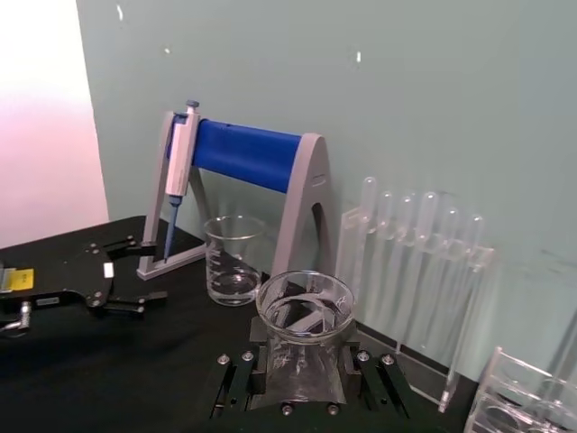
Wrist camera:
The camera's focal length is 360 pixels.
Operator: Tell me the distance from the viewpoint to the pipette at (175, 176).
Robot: 50.7 centimeters or so.
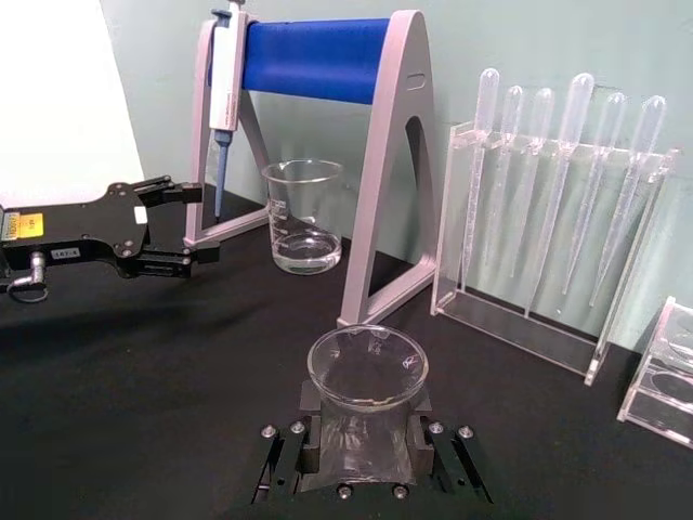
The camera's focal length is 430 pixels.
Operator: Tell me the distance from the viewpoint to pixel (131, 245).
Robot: 31.8 centimeters or so.
